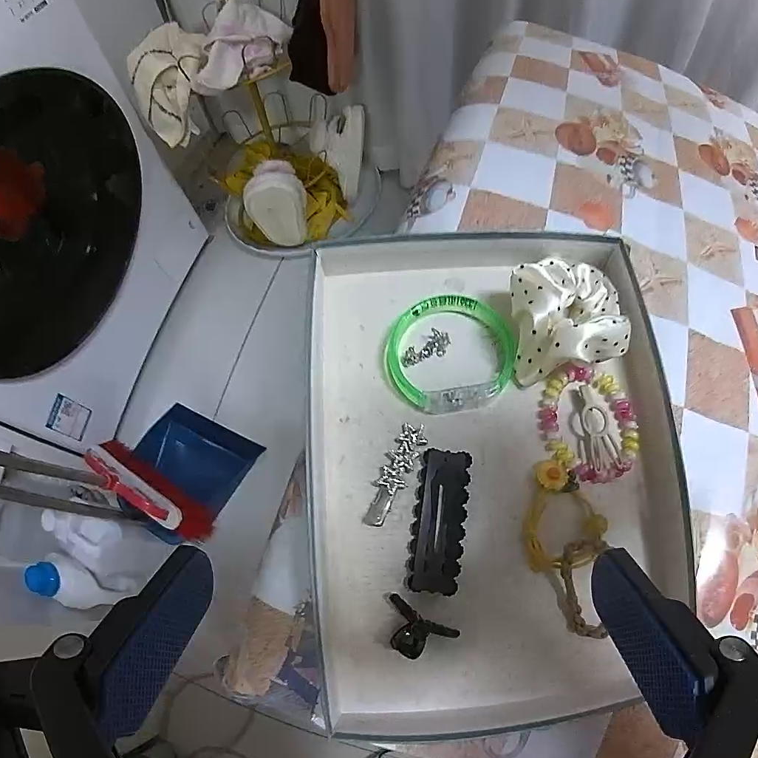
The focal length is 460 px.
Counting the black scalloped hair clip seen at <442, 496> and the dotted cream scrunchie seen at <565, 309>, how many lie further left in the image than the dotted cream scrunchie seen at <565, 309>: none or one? one
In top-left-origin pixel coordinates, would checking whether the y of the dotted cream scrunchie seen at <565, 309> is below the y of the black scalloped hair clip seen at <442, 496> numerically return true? yes
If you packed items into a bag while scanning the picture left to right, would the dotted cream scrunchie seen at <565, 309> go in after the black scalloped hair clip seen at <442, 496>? yes
